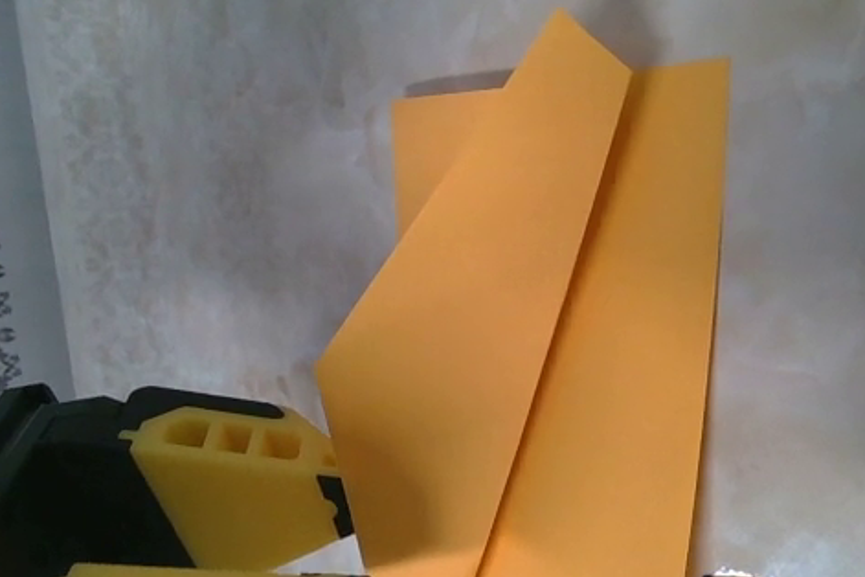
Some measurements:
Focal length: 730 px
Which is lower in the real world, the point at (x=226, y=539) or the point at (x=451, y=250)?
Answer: point at (x=451, y=250)
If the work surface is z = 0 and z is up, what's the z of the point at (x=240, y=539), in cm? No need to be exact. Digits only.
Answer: 5
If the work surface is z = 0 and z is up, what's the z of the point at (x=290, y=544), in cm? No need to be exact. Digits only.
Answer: 4
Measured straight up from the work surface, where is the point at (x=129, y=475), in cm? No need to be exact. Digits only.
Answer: 7
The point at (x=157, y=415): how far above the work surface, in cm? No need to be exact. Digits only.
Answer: 6
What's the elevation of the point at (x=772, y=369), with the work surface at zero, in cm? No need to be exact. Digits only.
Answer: 0
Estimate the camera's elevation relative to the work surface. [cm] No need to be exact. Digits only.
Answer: 11
